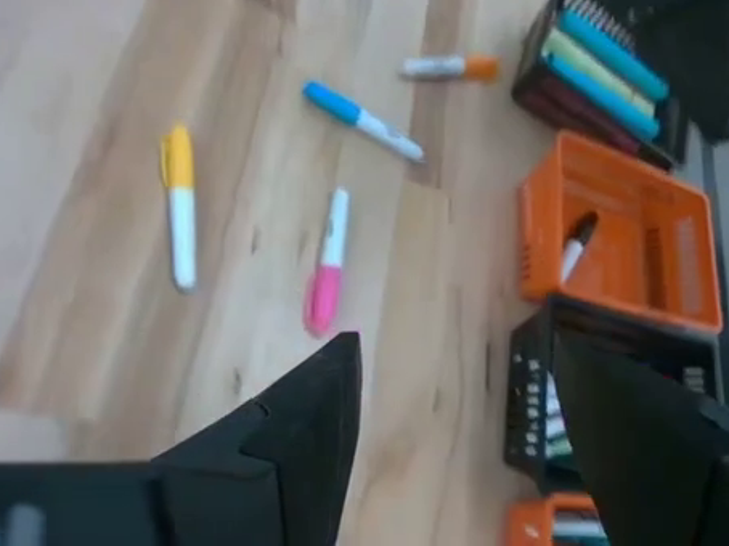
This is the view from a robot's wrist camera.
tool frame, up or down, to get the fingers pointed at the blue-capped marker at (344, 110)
Up
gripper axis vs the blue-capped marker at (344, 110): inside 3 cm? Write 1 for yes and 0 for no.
0
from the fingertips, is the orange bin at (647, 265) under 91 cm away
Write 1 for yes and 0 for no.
1
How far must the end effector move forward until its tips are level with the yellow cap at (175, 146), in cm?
18.3 cm
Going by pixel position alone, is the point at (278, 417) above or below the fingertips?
Below
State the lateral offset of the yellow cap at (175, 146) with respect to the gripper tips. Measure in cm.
Left: 13.4 cm
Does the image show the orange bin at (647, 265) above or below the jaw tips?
Above
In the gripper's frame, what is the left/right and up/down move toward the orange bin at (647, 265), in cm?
Right: 18.5 cm and down: 9.9 cm
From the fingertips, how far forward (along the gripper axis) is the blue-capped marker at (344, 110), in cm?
24.4 cm
